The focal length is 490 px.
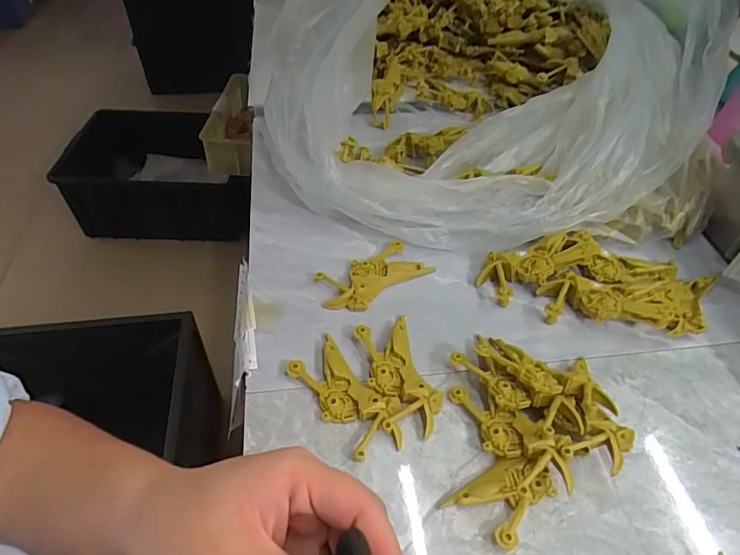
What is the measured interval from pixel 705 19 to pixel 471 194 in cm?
43.7

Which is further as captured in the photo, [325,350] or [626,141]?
[626,141]

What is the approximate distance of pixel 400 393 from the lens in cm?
36.1

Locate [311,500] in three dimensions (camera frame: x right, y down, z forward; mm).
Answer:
(-24, 90, 197)

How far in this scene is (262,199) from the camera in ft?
1.704

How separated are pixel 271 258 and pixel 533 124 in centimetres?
32.0

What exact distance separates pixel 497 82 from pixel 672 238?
0.335 metres

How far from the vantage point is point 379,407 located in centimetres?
34.8

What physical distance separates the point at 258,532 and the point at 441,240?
1.076ft

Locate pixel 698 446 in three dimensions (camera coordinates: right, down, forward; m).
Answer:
(0.235, 0.121, 0.352)

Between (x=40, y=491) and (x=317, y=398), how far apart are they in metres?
0.170

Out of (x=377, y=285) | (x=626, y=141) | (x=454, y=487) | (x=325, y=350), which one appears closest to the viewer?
(x=454, y=487)

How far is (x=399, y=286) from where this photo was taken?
1.457 ft

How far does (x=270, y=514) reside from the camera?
197 mm

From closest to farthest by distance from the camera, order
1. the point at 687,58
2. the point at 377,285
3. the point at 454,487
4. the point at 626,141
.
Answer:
the point at 454,487 < the point at 377,285 < the point at 626,141 < the point at 687,58

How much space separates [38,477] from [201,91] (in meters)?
2.511

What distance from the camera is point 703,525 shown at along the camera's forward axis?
31.6 centimetres

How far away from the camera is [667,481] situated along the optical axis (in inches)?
13.16

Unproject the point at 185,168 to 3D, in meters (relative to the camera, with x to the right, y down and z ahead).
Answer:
(-0.711, -0.420, 1.894)

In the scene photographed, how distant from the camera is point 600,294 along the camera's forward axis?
1.375 feet

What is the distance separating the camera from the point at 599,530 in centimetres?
31.0

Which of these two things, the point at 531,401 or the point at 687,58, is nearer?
the point at 531,401

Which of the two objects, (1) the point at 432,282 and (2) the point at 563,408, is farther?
(1) the point at 432,282
